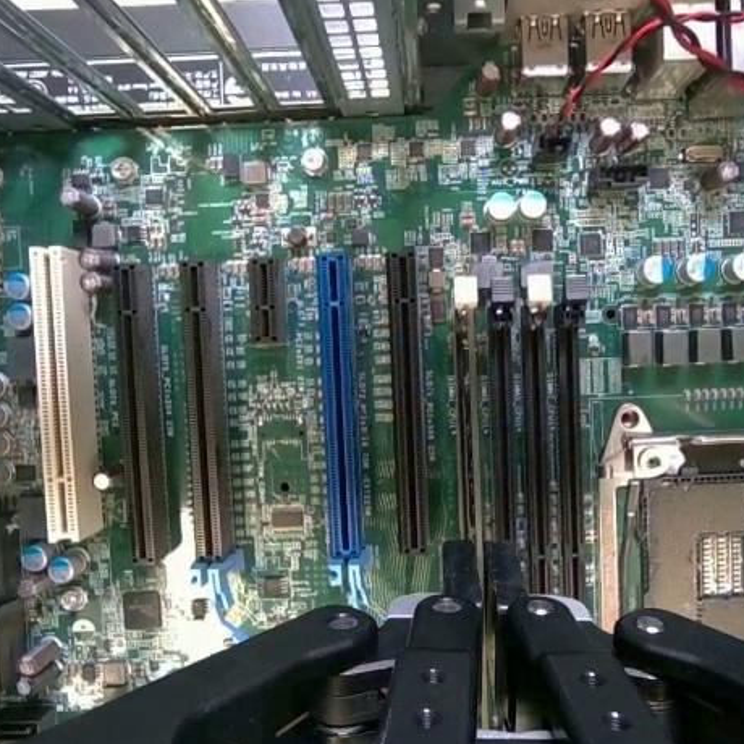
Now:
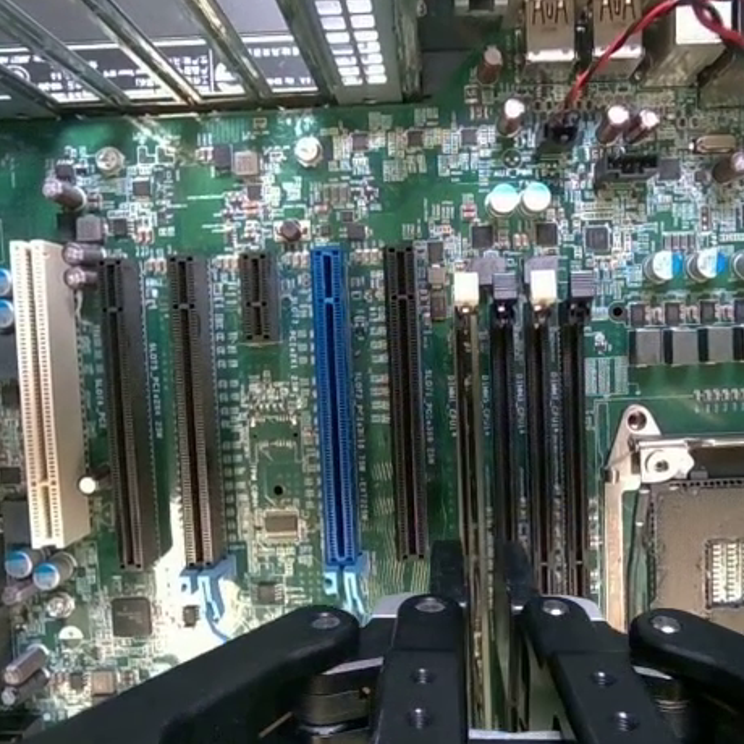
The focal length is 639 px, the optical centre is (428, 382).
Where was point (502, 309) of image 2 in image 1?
[500, 312]
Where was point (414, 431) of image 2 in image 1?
[416, 429]
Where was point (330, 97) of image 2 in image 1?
[335, 110]
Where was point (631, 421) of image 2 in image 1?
[624, 419]
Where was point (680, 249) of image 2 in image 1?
[670, 255]
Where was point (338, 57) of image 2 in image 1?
[344, 72]
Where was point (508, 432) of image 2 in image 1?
[506, 430]
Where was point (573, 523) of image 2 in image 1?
[569, 518]
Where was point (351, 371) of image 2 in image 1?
[355, 371]
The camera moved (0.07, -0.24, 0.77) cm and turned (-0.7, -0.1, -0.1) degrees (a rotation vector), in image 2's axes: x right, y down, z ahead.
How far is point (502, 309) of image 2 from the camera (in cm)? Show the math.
Same point in image 1: (500, 312)
Lens distortion: small
Corrected for the turn = (500, 312) rotated by (0.7, 0.1, 0.1) degrees = (501, 304)
Disparity in y = 304 - 309 = -5 px, too small to triangulate
Depth by eye ~ 17.6 cm
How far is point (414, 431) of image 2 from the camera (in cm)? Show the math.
Same point in image 1: (416, 429)
Lens distortion: small
Corrected for the turn = (416, 429) rotated by (0.7, 0.1, 0.1) degrees = (417, 421)
Disparity in y = 421 - 431 = -10 px
Pixels from centre = 421 - 382 = 39 px
Depth = (focal length * move down - pixels from centre * move ahead) / disparity = (639 * (-0.24) - 39 * 0.77) / (-10) = (-153.36 - 30.03) / (-10) = -183.39 / (-10) = 18.3 cm
